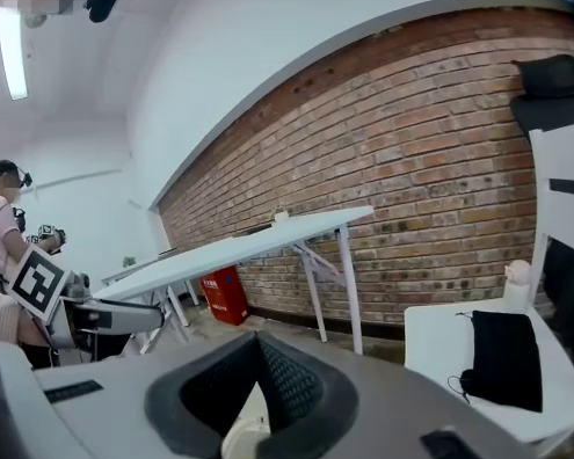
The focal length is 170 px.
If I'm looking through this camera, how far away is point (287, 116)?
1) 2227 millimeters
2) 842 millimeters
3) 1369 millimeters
2)
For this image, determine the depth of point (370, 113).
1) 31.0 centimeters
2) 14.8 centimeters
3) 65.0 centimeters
3)
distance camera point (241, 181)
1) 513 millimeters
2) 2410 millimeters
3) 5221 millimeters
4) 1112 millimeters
4)
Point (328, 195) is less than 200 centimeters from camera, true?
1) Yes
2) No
1)
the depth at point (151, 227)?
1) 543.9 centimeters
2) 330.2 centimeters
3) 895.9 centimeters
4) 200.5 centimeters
4)
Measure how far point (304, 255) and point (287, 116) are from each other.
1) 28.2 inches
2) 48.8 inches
1)
